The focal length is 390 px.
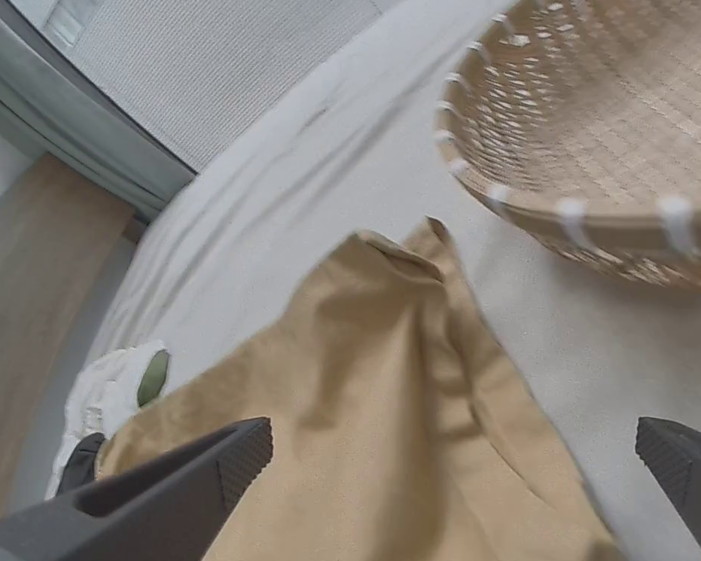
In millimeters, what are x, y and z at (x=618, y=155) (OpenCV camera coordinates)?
(150, -69, 178)

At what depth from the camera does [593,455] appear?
12.6 cm

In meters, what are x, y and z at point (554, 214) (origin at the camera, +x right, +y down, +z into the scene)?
(0.060, -0.019, 0.103)

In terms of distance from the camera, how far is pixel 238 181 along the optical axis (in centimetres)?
78.7

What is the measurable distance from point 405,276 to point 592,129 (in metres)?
0.15

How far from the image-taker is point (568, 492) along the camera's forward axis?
12.7 cm

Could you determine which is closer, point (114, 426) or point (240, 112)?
point (114, 426)

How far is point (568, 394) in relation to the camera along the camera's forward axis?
0.477 ft

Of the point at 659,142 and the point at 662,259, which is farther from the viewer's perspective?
the point at 659,142

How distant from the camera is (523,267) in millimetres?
194

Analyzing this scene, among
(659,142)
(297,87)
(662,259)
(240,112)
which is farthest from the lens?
(240,112)

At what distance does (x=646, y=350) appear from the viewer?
125 mm

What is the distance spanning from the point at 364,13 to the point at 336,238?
0.98 metres

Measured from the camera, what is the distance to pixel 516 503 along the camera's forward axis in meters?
0.14

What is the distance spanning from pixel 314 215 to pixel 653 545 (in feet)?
1.30

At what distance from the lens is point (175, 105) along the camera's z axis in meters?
1.23

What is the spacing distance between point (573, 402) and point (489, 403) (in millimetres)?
42

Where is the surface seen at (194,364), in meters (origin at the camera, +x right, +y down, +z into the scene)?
(-0.190, 0.102, 0.474)

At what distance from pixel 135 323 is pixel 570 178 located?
85.2 centimetres

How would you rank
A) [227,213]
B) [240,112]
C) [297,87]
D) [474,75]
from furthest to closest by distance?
[240,112]
[297,87]
[227,213]
[474,75]

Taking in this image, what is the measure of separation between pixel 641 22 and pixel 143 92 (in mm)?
1431

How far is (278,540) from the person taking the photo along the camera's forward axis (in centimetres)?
22.6
